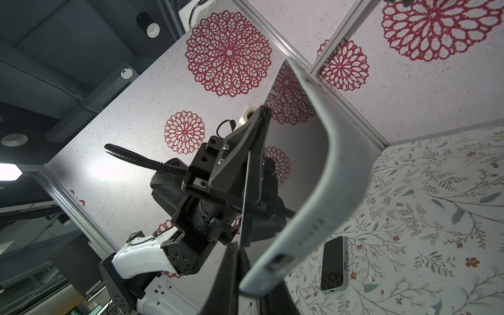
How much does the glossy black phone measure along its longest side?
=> I make the glossy black phone about 0.14 m.
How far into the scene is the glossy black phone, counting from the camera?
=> 0.44 m, roughly.
